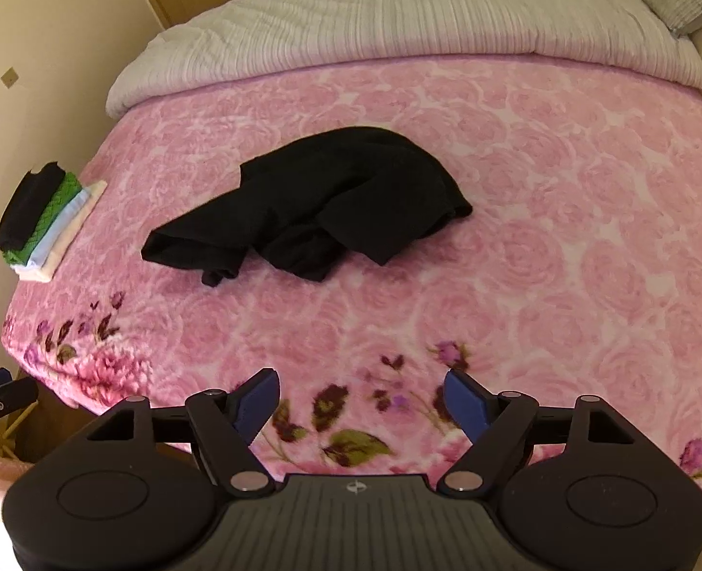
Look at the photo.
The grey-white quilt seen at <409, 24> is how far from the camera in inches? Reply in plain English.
About 29.0 inches from the camera.
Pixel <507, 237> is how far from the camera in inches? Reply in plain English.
About 19.9 inches from the camera.
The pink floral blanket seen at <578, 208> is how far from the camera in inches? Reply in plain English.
About 19.9 inches from the camera.
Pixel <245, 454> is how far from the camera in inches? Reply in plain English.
About 2.6 inches from the camera.
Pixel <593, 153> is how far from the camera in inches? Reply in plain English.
About 21.6 inches from the camera.
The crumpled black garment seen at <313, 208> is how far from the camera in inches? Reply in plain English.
About 20.9 inches from the camera.
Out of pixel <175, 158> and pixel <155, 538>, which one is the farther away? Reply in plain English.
Pixel <175, 158>, I'd say.
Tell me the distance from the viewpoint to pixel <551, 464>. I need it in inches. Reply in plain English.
I'd estimate 2.2 inches.
